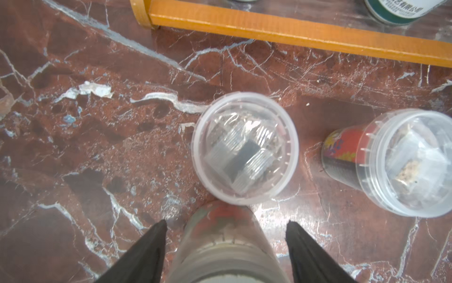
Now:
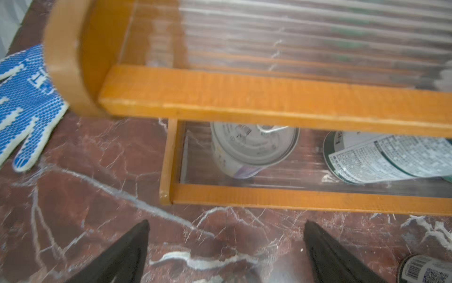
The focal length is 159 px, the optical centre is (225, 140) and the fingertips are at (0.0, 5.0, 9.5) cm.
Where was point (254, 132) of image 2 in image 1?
out of view
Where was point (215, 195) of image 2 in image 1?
[207, 14]
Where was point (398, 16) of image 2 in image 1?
out of view
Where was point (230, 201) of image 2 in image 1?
[227, 23]
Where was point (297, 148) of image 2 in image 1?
out of view
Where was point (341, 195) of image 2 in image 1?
[374, 34]
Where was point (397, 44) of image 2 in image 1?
out of view
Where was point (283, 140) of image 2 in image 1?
out of view
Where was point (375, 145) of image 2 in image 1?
out of view
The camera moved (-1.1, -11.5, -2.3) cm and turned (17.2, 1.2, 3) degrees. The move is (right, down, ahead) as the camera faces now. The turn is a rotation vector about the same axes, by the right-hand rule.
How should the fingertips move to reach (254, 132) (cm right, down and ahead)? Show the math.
In image 1: out of view, so can't triangulate
Depth by eye ≈ 13.0 cm
Right of the camera = (x - centre x) * depth / focal length = (254 - 225) * 13.0 / 159 = 2.4 cm
Down from the camera = (y - centre y) * depth / focal length = (132 - 140) * 13.0 / 159 = -0.7 cm
From the fingertips = (right, down, depth) - fingertips = (2.4, -0.7, 13.0) - (0.0, 5.0, 9.5) = (2.4, -5.7, 3.5) cm
If I closed now, would that point be between the fingertips? no
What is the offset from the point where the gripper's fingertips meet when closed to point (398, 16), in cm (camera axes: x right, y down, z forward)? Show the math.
In image 1: out of view, so can't triangulate
Depth by eye ≈ 10.0 cm
Right of the camera ≈ 11.0 cm
Down from the camera ≈ -7.3 cm
From the fingertips = (right, down, depth) - fingertips = (11.0, -7.3, 10.0) - (0.0, 5.0, 9.5) = (11.0, -12.3, 0.5) cm
If I closed now, would that point be between the fingertips? no
